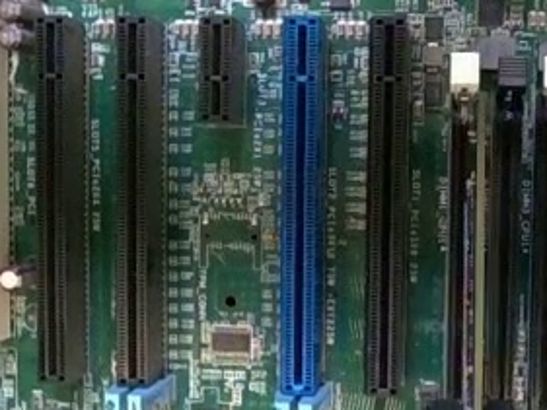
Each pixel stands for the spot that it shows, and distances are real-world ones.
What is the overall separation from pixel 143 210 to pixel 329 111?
0.169ft

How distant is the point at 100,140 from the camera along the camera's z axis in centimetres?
20.2

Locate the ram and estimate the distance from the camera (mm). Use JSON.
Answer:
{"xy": [479, 335], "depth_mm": 179}

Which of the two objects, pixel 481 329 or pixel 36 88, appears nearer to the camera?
pixel 481 329

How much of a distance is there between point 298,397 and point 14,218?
85mm

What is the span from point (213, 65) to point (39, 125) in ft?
0.15

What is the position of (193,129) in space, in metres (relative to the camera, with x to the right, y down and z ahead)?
(-0.019, -0.019, 0.197)

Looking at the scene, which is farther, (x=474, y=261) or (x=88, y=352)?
(x=88, y=352)

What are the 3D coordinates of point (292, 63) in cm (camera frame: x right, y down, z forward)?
(0.5, -3.4, 18.4)

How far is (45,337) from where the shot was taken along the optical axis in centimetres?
19.8

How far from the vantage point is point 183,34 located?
0.20 meters

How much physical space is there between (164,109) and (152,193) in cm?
2.1

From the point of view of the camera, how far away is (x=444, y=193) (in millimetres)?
183

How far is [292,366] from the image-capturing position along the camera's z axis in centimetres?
18.5

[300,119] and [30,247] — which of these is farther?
[30,247]

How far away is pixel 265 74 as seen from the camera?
0.631ft

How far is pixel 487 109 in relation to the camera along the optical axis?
6.88 inches

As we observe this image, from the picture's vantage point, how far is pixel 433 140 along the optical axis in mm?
183
